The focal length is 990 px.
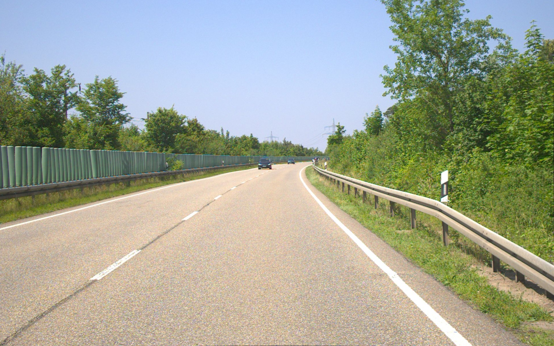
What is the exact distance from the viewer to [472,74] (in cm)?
3706

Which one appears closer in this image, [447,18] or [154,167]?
[447,18]

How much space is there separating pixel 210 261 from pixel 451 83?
71.7 feet

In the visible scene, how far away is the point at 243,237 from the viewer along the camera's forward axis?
19259 mm

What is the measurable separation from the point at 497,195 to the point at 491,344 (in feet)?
60.5

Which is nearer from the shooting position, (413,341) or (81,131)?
(413,341)

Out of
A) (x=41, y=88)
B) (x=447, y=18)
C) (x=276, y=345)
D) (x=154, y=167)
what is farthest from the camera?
(x=154, y=167)

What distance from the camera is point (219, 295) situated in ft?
36.2

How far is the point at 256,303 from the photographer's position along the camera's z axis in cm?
1054

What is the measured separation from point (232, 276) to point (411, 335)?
4.56 m

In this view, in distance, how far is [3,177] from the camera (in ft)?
90.0

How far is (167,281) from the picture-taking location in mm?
12351

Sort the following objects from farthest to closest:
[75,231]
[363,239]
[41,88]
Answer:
1. [41,88]
2. [75,231]
3. [363,239]

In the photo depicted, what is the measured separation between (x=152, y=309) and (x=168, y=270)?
11.7 feet

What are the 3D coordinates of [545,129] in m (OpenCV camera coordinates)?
(6.13, -0.90, 22.40)

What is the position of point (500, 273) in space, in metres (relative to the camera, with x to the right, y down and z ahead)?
(3.12, 1.43, 13.68)

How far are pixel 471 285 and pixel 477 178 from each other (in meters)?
16.3

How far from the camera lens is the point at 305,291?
1150 centimetres

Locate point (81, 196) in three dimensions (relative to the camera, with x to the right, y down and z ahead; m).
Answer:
(-7.27, 1.00, 37.16)

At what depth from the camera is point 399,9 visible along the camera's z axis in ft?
116

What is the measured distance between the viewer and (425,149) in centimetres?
3912

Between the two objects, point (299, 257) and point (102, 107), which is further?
point (102, 107)

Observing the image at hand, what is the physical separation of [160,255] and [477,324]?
724 cm
